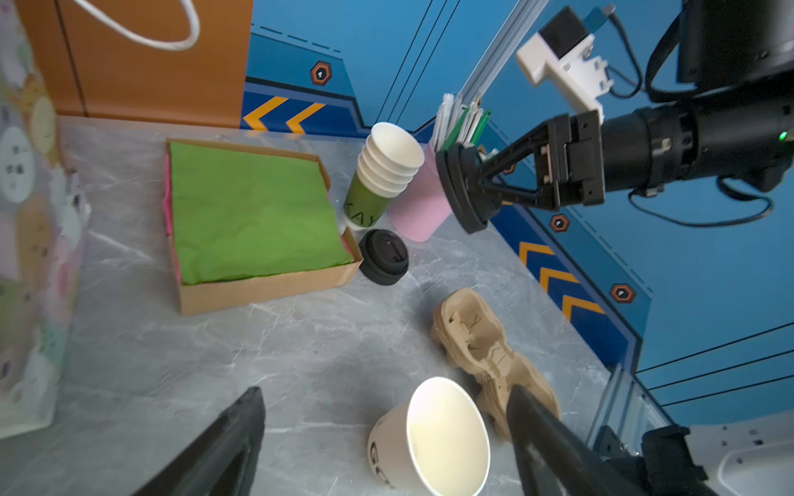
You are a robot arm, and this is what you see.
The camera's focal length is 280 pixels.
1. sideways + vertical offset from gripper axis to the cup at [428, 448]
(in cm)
4.4 cm to the right, then 23.8 cm down
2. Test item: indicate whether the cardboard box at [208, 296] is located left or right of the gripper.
left
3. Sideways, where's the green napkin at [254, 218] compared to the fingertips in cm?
16.8 cm to the left
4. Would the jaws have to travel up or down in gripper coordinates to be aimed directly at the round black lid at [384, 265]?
down
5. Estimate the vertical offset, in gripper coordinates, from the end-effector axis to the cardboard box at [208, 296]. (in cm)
8.7 cm down
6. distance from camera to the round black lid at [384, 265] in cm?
43.3 cm
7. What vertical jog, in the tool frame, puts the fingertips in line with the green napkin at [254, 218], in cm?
4.4 cm down
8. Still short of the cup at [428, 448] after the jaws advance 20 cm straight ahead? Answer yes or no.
no
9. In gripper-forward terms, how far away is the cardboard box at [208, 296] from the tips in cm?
17.0 cm
